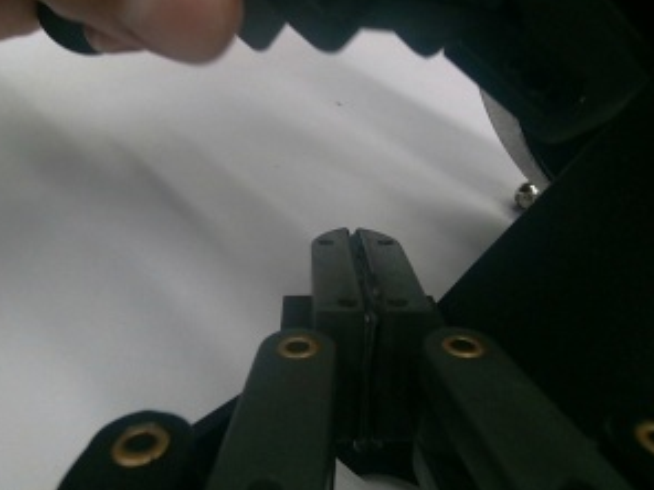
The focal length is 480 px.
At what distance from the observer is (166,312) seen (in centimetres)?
14.4

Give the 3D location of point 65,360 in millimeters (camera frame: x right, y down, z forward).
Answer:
(-74, 33, 132)

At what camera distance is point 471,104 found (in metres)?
0.22

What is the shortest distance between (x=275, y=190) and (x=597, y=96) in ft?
0.36

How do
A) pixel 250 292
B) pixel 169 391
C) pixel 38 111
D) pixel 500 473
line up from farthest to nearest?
1. pixel 38 111
2. pixel 250 292
3. pixel 169 391
4. pixel 500 473

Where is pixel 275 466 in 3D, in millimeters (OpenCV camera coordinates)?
(-5, 23, 49)

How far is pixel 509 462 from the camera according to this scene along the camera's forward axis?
0.162ft

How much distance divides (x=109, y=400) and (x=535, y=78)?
12.7 cm

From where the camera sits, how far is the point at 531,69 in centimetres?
9.2

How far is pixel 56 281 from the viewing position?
0.15m

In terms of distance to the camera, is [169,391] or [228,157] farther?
[228,157]

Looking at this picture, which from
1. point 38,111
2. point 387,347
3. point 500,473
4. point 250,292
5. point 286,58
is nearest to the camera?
point 500,473

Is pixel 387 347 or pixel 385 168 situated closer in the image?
pixel 387 347

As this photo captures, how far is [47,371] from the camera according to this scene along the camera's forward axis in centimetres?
13.0

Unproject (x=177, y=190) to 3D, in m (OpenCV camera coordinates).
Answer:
(-0.055, -0.020, 0.174)

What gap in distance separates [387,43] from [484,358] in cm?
21.6

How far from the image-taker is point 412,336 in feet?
0.25

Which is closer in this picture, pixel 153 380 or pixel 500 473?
pixel 500 473

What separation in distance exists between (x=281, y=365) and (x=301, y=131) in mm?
149

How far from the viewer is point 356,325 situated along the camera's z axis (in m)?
0.08

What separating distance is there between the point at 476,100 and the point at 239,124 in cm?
10.8

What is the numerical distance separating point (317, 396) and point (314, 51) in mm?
212

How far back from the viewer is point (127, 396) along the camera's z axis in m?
0.13
